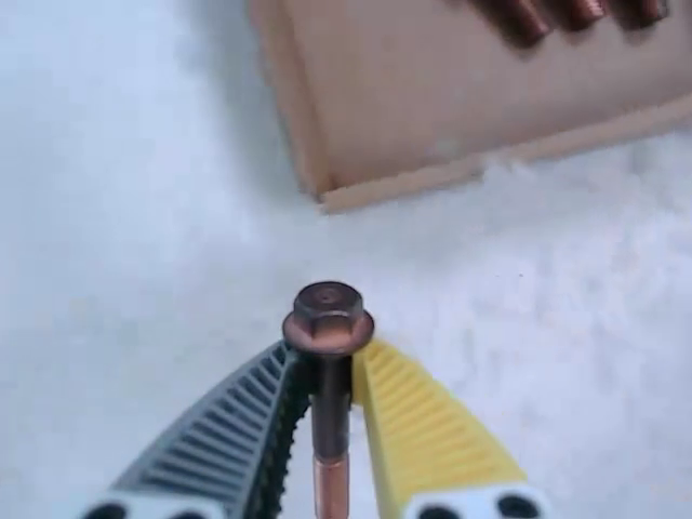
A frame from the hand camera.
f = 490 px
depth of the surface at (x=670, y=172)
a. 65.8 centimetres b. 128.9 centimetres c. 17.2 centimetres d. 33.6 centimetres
c
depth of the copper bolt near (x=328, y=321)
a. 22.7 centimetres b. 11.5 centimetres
b
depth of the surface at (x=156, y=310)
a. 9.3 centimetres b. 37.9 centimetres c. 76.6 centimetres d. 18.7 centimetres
d
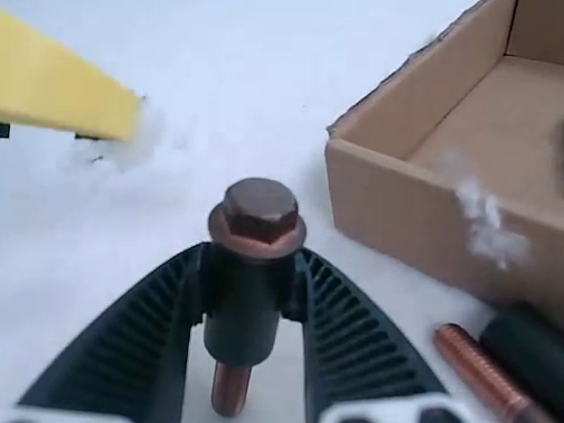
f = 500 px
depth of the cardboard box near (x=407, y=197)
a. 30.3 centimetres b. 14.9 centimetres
b
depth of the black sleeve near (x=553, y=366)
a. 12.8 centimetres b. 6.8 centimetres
a
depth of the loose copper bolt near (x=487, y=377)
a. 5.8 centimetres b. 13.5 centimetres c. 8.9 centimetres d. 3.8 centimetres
b
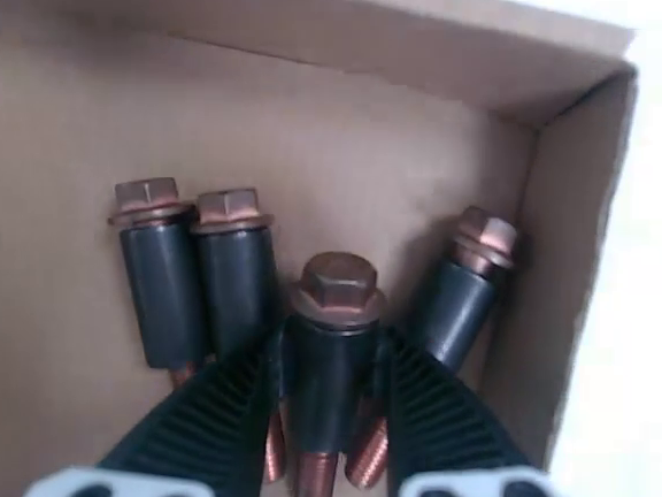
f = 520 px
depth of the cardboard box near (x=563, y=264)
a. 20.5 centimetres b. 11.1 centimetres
b
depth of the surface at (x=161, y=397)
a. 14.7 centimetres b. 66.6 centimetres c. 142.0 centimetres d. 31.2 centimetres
a
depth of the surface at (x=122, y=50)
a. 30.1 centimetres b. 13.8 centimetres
b
